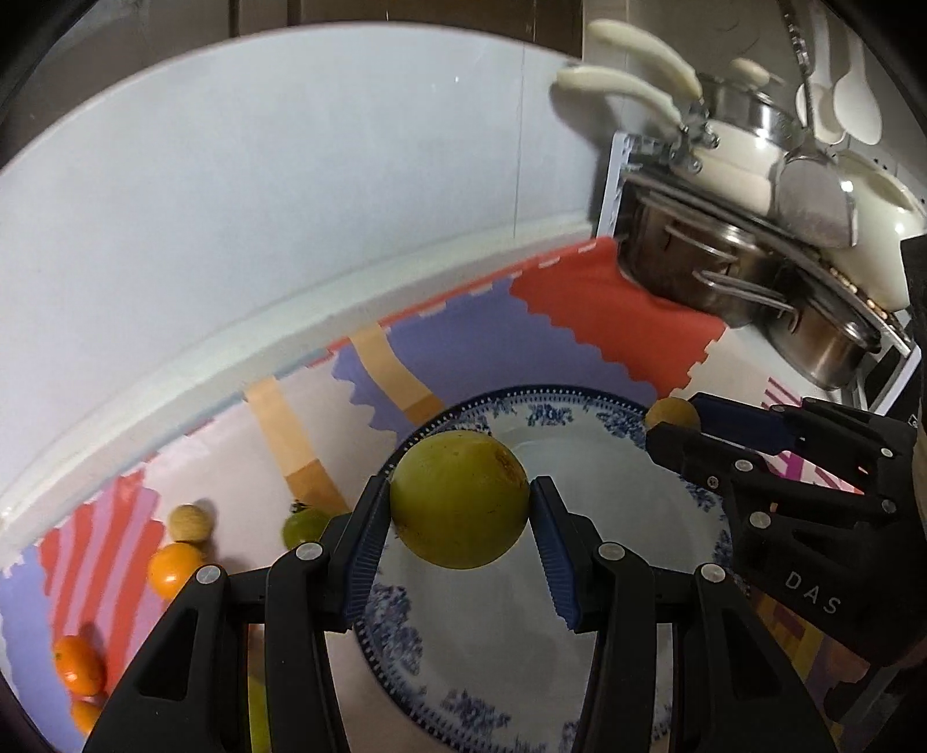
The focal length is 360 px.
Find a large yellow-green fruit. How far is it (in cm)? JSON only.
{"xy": [458, 487], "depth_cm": 9.7}
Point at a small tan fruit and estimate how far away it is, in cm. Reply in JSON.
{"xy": [677, 411], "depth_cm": 13.1}
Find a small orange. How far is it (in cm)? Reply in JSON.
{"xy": [178, 560], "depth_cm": 12.5}
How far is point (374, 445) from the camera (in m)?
0.212
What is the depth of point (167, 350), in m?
0.175
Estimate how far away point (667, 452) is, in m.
0.120
